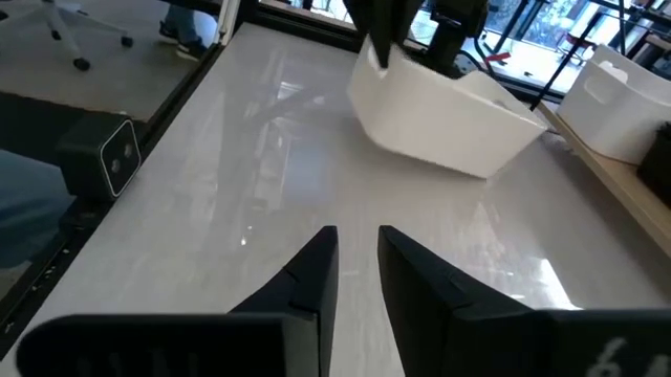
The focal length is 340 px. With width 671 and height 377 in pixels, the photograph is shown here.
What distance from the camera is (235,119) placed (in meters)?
0.358

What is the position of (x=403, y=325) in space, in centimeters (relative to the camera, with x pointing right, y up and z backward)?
(1.7, -3.4, -8.5)

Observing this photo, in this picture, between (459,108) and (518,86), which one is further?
(518,86)

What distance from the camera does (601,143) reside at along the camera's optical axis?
1.410 feet

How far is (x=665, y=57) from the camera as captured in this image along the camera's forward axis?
3.172 metres

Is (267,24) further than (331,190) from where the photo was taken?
Yes

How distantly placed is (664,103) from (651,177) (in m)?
0.085

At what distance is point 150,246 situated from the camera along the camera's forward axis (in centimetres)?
22.8

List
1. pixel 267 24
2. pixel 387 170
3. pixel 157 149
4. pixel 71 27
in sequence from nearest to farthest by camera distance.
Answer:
pixel 157 149 → pixel 387 170 → pixel 267 24 → pixel 71 27

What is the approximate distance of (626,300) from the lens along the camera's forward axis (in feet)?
1.034

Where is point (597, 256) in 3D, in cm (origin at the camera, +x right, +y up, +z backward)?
(27.4, -7.0, -35.1)

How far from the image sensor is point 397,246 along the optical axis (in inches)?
3.53

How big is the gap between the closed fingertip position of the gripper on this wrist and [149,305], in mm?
159

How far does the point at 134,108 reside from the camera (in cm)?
166.7

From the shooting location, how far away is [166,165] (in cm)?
28.4

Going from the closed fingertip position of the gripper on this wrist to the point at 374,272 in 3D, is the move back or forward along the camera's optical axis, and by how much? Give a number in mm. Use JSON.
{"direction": "forward", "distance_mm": 154}

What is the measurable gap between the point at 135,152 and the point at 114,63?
2.064 metres

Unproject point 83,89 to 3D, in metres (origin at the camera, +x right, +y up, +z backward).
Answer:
(-1.232, 0.489, -1.669)

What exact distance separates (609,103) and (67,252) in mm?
569

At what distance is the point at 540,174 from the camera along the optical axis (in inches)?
17.67

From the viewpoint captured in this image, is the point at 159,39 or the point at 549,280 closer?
the point at 549,280

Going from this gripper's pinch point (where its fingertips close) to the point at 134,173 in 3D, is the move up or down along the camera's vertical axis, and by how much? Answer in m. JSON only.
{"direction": "up", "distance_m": 0.030}

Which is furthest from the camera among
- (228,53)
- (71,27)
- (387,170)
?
(71,27)

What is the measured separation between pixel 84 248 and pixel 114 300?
0.143ft

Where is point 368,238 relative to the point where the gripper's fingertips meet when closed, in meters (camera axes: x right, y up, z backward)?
(0.019, -0.023, -0.178)

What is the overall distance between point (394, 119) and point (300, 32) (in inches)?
14.11

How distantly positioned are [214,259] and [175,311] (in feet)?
0.139
